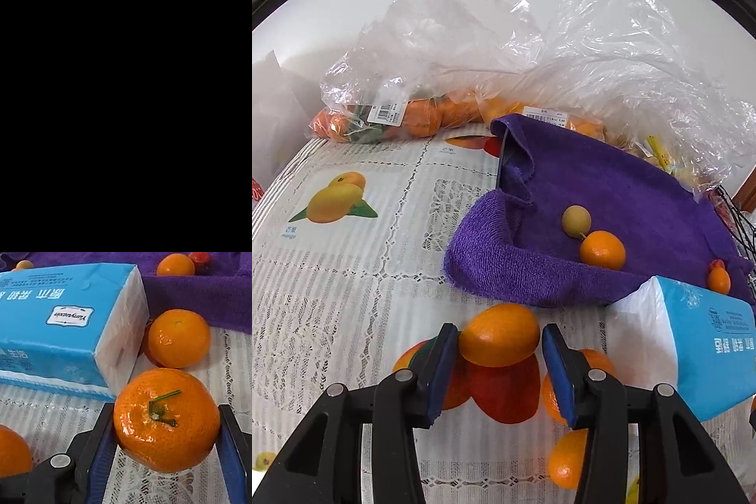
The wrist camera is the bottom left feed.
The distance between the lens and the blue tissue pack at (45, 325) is 15 centimeters.
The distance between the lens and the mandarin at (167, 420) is 9 centimeters.
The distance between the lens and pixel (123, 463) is 15 centimeters.
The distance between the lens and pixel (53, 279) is 18 centimeters.
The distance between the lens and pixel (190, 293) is 19 centimeters.
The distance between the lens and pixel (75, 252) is 32 centimeters.
